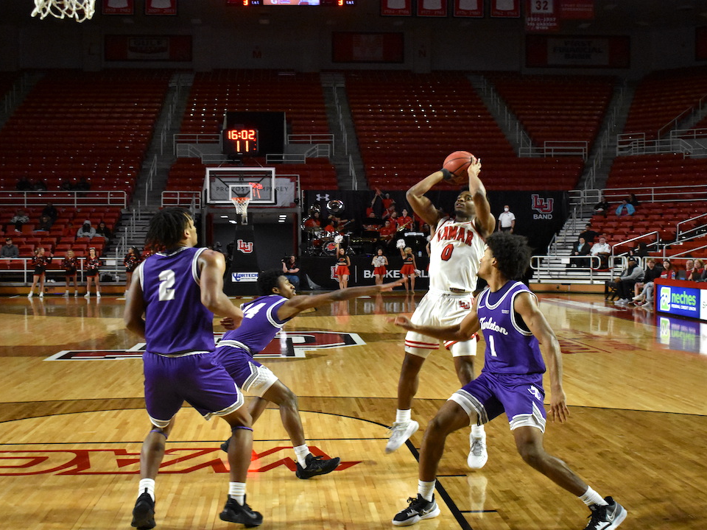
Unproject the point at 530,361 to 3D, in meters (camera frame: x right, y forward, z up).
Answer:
(0.93, 3.84, -0.51)

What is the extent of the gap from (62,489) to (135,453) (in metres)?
0.83

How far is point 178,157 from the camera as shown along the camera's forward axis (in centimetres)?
2758

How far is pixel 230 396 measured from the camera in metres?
3.88

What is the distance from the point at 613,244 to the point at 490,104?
36.8 ft

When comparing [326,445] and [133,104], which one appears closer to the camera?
[326,445]

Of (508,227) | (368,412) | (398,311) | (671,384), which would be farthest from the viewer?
(508,227)

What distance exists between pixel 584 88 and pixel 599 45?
261 cm

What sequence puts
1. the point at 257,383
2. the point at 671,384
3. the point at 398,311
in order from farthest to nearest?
the point at 398,311 → the point at 671,384 → the point at 257,383

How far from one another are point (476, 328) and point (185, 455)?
237 centimetres

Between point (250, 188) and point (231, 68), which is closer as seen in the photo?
point (250, 188)

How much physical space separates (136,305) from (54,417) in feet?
10.0

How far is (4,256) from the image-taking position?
21.4 meters

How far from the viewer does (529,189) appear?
23.9 metres

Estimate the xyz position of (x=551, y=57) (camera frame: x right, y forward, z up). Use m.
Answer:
(8.91, 32.85, 9.34)

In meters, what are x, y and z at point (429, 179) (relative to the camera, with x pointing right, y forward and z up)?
(0.55, 5.24, 0.61)

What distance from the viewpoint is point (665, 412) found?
21.6 ft

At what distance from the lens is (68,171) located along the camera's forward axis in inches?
1022

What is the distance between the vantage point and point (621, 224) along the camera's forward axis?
22511 millimetres

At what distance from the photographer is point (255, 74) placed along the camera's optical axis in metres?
32.2

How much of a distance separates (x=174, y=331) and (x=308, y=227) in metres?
18.6

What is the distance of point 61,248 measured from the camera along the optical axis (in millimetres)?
21886

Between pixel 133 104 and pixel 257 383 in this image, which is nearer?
pixel 257 383
